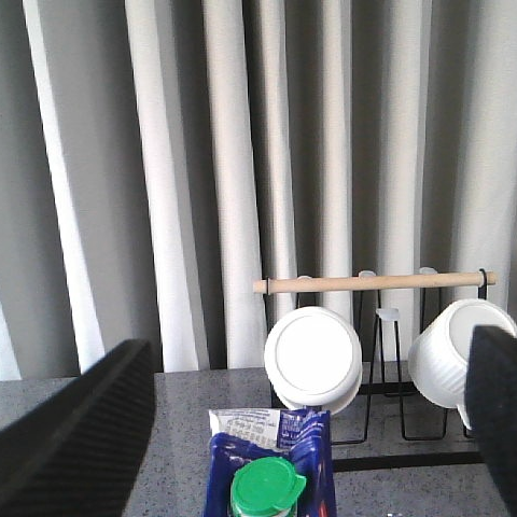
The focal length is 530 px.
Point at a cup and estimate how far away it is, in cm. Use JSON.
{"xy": [439, 354], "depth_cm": 47.7}
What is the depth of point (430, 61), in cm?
61.1
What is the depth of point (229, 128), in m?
0.59
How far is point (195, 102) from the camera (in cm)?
62.4
